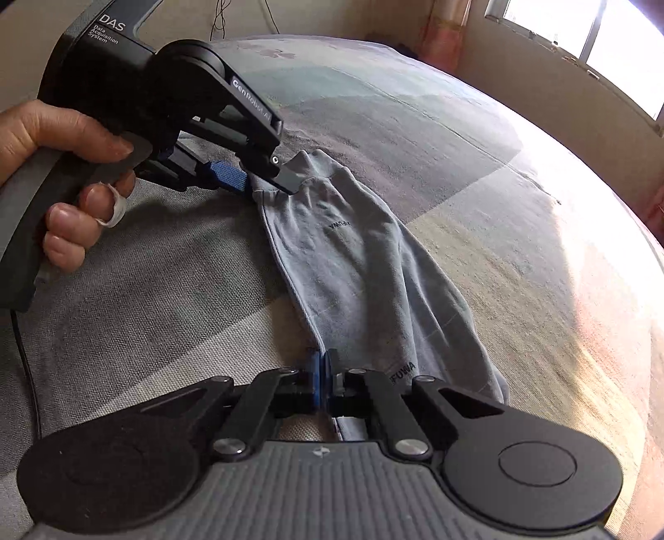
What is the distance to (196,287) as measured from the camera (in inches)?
6.80

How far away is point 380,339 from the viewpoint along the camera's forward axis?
0.507ft

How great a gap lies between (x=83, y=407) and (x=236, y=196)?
18.2 cm

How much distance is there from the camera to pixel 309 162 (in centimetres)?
25.6

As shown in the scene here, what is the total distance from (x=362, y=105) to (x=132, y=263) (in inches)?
15.12

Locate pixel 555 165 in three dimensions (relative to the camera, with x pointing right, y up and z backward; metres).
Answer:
(0.512, 0.272, -0.505)

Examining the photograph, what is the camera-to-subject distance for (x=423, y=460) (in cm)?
5.4

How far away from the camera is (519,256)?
25.2 centimetres

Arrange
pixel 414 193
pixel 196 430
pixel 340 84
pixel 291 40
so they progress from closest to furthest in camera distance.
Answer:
pixel 196 430 → pixel 414 193 → pixel 340 84 → pixel 291 40

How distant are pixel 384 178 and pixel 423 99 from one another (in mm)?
376

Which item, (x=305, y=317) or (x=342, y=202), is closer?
(x=305, y=317)

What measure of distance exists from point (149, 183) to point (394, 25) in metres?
2.383

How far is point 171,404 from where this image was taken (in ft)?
0.240

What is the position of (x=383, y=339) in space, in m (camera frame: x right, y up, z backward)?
(0.030, -0.026, -0.154)

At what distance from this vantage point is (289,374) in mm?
99

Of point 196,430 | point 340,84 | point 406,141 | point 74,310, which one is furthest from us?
point 340,84

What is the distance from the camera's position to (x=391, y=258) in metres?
0.181

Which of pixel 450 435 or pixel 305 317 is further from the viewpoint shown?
pixel 305 317

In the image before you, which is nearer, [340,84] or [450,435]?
[450,435]

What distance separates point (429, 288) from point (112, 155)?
19.9 cm

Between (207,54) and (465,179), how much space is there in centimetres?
30.5

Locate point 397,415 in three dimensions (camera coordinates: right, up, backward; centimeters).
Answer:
(1.8, -3.1, -7.0)

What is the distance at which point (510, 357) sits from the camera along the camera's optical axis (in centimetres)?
18.5
